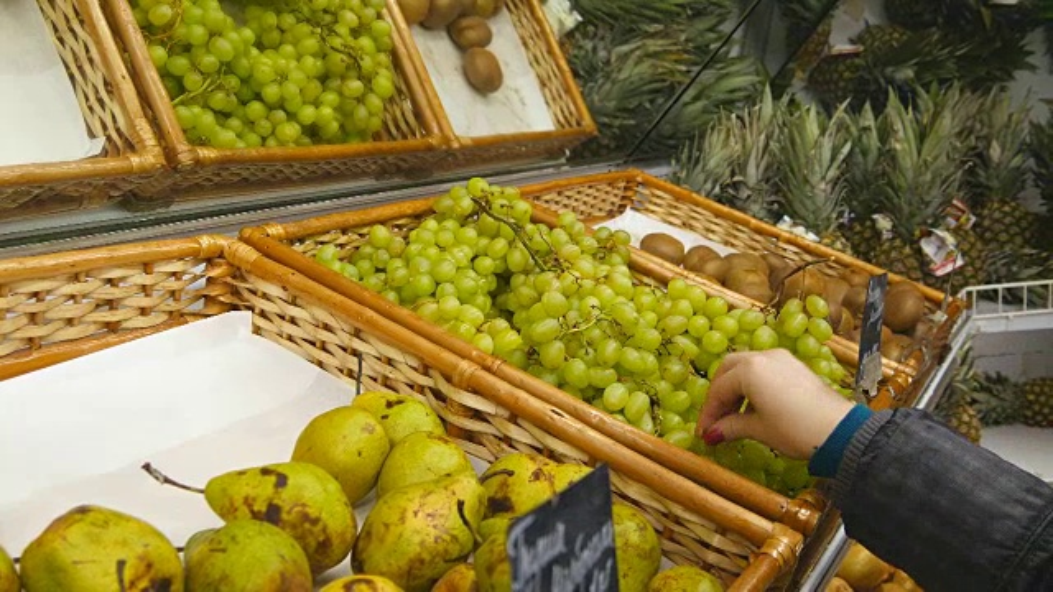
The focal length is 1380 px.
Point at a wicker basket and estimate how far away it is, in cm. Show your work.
Position in the image: (588, 415)
Endpoints: (242, 232), (815, 518)
Apparent span = √((815 - 242)² + (518 - 232)²) = 640 px
Real span ≈ 48.2 cm
Depth = focal length · real span / apparent span = 1380 · 48.2 / 640 = 103.9 cm
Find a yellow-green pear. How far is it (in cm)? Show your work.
Position in the image: (290, 507)
Endpoints: (213, 477), (354, 533)
Apparent span = √((354 - 213)² + (533 - 477)²) = 152 px
Real span ≈ 9.2 cm
Depth = focal length · real span / apparent span = 1380 · 9.2 / 152 = 83.5 cm
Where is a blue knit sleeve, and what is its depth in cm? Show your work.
Position in the image: (838, 443)
Endpoints: (815, 476), (864, 407)
Apparent span = √((864 - 815)² + (476 - 407)²) = 85 px
Real span ≈ 5.7 cm
Depth = focal length · real span / apparent span = 1380 · 5.7 / 85 = 92.5 cm
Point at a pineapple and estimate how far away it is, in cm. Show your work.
Position in the image: (917, 175)
Endpoints: (897, 272), (935, 91)
Apparent span = √((935 - 897)² + (272 - 91)²) = 185 px
Real span ≈ 27.3 cm
Depth = focal length · real span / apparent span = 1380 · 27.3 / 185 = 203.6 cm
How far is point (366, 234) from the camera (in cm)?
130.3
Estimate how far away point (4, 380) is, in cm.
98.0
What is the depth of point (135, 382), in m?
1.02
